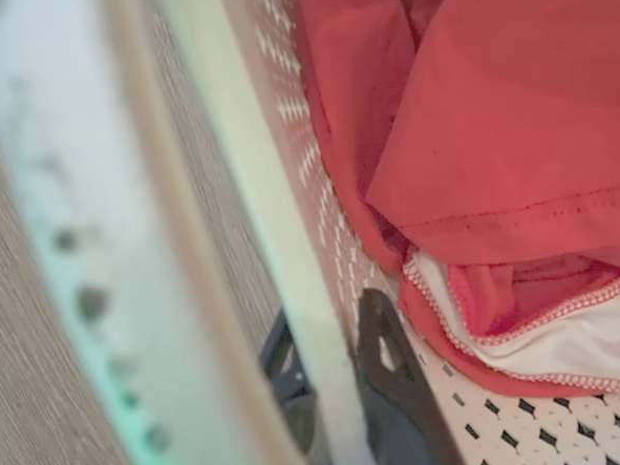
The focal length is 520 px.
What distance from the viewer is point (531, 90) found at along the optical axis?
13.1 cm

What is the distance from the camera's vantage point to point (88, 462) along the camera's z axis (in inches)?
15.90

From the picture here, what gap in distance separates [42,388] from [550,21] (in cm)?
40.5

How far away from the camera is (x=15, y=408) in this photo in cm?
39.0

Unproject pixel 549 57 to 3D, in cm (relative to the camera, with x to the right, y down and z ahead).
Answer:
(6.0, -4.4, 12.4)

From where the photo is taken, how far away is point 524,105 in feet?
0.436

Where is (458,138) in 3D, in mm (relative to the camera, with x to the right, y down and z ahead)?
(41, -26, 139)

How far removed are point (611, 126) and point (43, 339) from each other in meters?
0.382

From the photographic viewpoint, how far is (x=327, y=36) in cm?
15.3

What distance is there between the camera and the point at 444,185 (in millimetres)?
144

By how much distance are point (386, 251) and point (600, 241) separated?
0.064 metres

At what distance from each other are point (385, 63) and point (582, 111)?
6.0 centimetres

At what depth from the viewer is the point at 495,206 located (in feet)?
0.473

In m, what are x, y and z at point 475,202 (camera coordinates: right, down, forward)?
(0.048, -0.009, 0.145)

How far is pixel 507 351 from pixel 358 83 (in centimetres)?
9.7

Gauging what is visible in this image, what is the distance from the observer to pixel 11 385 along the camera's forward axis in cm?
38.6

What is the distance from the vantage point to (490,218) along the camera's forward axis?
145 millimetres
